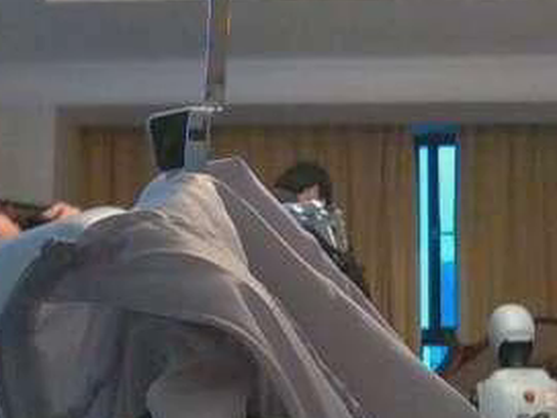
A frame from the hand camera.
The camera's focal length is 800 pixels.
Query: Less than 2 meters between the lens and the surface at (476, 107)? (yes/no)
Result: no
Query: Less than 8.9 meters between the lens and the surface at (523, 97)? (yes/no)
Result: yes
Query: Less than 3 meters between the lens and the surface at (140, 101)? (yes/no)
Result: no
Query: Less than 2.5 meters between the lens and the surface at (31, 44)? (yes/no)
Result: no
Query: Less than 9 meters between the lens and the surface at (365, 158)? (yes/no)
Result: yes
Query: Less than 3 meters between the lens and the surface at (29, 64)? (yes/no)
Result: no
